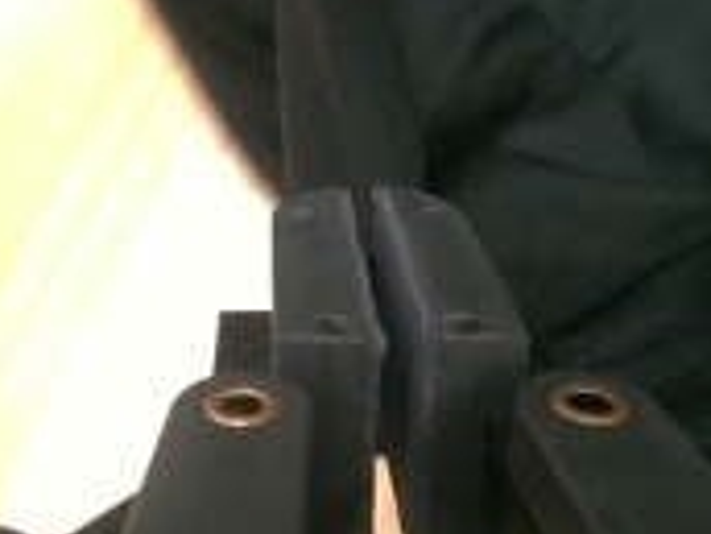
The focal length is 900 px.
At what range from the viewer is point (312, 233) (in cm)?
9.8

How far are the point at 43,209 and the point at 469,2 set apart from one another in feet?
0.347

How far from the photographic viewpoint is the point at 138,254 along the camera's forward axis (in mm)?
188

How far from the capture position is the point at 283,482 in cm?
6.4

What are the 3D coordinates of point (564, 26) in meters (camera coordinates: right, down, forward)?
(0.046, -0.054, 0.205)

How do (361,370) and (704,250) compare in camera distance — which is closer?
(361,370)

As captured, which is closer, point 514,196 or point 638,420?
point 638,420

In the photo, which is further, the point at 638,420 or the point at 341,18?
the point at 341,18

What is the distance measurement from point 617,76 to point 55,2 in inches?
5.17

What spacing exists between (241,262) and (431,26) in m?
0.069

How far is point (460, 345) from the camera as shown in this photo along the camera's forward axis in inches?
3.14

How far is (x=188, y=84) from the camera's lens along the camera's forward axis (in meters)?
0.200

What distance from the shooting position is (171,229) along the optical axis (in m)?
0.189

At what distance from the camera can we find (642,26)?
203 millimetres

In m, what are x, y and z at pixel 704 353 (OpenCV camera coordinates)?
(0.066, 0.016, 0.179)

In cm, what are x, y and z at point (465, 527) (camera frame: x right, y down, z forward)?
(1.0, 2.4, 8.6)

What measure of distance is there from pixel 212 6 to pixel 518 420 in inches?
6.20

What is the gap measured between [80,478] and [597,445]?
0.423ft

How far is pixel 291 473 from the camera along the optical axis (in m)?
0.065

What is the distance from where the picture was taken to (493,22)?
0.202 m

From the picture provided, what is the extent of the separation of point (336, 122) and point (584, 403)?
0.119 meters
